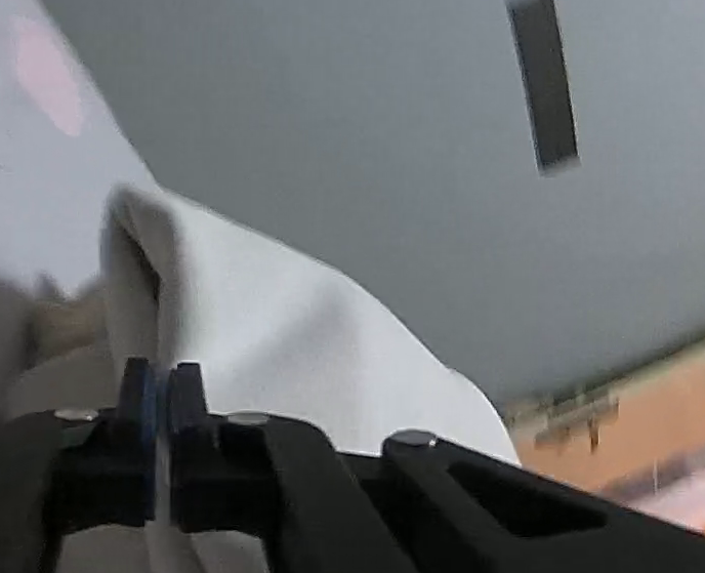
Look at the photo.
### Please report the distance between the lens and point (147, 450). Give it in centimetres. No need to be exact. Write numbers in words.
Nine centimetres.

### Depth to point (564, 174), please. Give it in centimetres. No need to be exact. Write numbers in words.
One hundred forty-eight centimetres.

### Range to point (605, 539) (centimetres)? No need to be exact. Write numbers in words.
Seven centimetres.

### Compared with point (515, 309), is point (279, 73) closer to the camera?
Yes.

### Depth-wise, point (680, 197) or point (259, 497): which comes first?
Point (259, 497).

